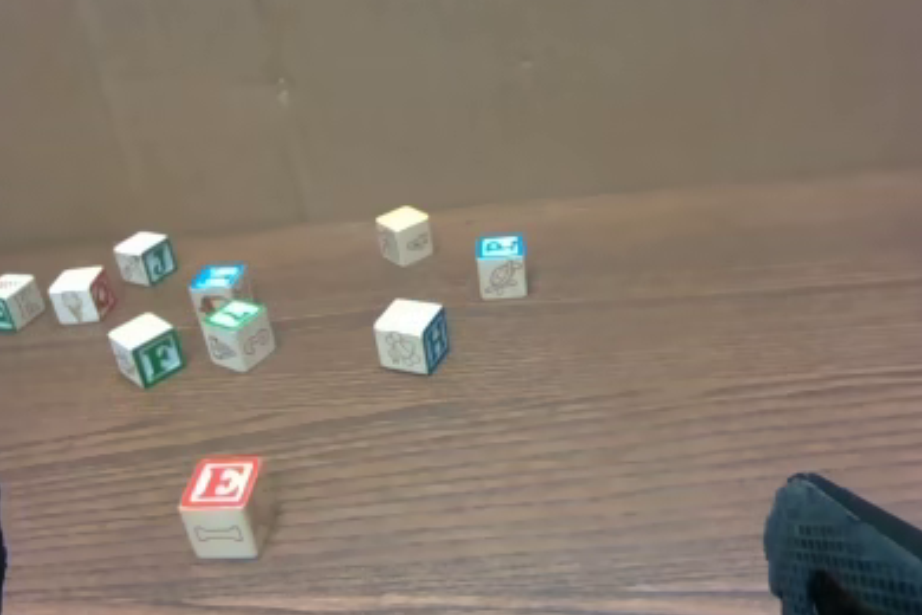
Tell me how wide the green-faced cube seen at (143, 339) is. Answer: It's about 3.6 centimetres across.
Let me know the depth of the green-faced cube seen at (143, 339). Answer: Around 45.6 centimetres.
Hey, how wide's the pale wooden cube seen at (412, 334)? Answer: Around 4.3 centimetres across.
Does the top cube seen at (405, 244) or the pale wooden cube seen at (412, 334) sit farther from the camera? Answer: The top cube, it's more distant.
